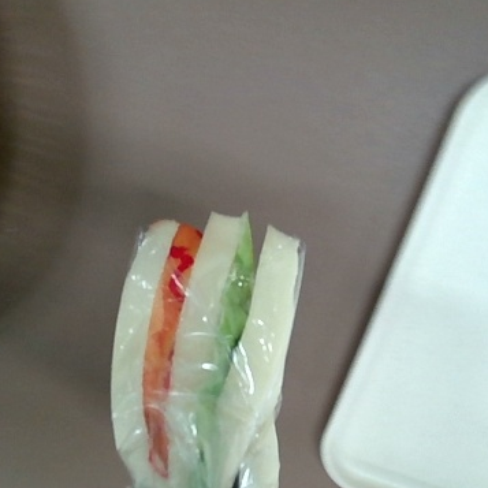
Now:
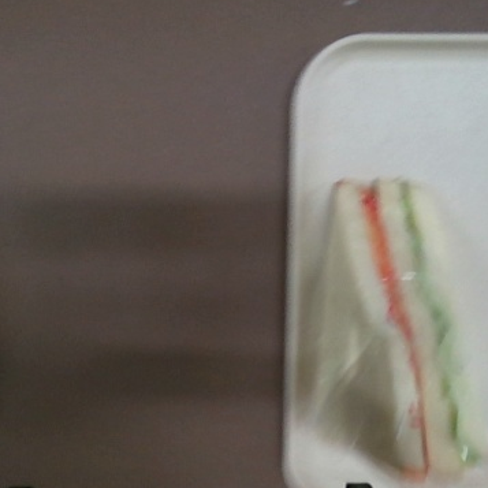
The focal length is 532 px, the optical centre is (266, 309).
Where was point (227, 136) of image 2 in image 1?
[383, 119]
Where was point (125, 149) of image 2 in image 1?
[282, 99]
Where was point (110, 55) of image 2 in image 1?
[302, 6]
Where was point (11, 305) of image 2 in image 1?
[116, 209]
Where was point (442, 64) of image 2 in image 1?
out of view
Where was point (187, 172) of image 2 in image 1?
[333, 140]
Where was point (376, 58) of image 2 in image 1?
out of view
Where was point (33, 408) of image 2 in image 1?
[99, 312]
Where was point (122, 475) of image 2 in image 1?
hidden
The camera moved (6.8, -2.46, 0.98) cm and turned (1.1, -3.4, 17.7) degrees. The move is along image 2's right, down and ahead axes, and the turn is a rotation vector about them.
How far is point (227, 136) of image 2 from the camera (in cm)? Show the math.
In image 1: (383, 119)
Lens distortion: small
Without the rotation = (383, 119) rotated by (-1.1, 3.4, -17.7) degrees = (353, 97)
Parallax in x = 353 - 227 = 126 px
Pixels from centre = 353 - 266 = 87 px
Depth = (focal length * move right - pixels from centre * move ahead) / parallax = (532 * 6.8 - 87 * 0.98) / 126 = (3617.6 - 85.26) / 126 = 3532.34 / 126 = 28.0 cm
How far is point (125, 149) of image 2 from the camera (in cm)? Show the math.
In image 1: (282, 99)
Lens distortion: small
Without the rotation = (282, 99) rotated by (-1.1, 3.4, -17.7) degrees = (250, 111)
Parallax in x = 250 - 125 = 125 px
Pixels from centre = 250 - 266 = -16 px
Depth = (focal length * move right - pixels from centre * move ahead) / parallax = (532 * 6.8 - (-16) * 0.98) / 125 = (3617.6 - (-15.68)) / 125 = 3633.28 / 125 = 29.1 cm
